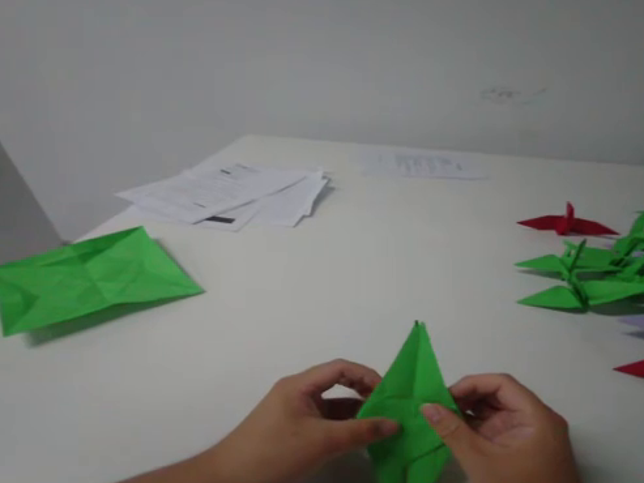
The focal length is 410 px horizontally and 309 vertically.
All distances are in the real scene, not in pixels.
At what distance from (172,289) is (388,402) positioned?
0.340 m

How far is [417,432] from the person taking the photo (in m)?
0.275

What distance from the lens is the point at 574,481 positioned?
22.1cm

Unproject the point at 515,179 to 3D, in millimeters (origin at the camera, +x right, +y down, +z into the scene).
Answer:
(408, -170, 849)

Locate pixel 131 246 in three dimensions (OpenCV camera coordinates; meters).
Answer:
(-0.259, 0.012, 0.600)

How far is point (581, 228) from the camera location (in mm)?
632

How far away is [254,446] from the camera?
0.811ft

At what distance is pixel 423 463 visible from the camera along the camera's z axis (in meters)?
0.269

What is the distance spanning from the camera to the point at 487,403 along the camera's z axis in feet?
0.952

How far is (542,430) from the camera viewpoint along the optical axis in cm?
23.1

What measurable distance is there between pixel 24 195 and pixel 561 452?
1.695 meters

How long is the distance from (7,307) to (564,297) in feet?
2.096

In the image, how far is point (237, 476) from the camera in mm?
241

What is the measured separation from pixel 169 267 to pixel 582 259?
0.566 m

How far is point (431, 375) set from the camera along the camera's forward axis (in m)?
0.276

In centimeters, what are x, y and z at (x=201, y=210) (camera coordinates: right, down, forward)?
(-19.6, -6.6, 72.0)

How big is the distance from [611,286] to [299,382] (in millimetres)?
429
